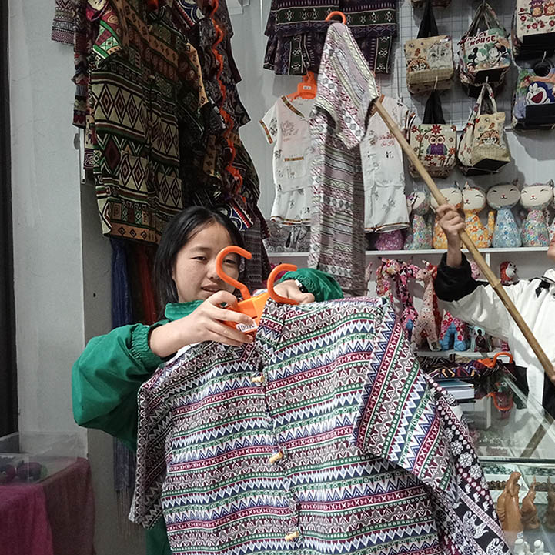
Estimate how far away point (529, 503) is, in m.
1.173
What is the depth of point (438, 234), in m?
3.100
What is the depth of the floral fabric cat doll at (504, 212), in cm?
305.7
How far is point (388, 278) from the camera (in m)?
3.150
